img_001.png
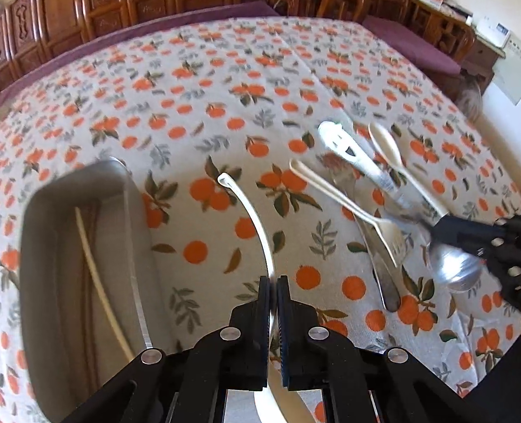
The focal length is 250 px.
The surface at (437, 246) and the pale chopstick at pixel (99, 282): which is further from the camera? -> pale chopstick at pixel (99, 282)
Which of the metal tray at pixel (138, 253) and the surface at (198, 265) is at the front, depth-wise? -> metal tray at pixel (138, 253)
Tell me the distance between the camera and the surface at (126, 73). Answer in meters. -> 0.369
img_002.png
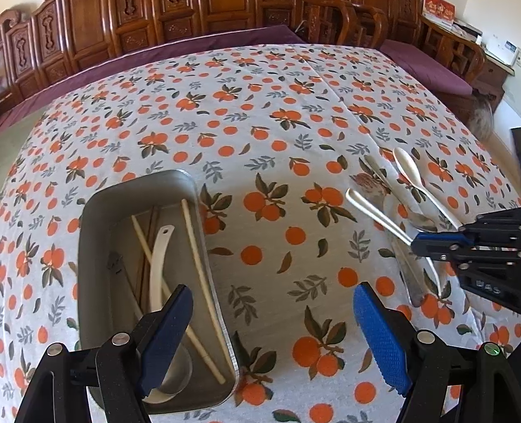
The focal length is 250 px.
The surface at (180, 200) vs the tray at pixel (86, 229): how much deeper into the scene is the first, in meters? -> 0.065
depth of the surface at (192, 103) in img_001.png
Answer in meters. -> 0.313
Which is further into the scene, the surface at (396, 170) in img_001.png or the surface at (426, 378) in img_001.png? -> surface at (396, 170) in img_001.png
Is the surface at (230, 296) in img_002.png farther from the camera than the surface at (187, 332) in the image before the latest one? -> yes
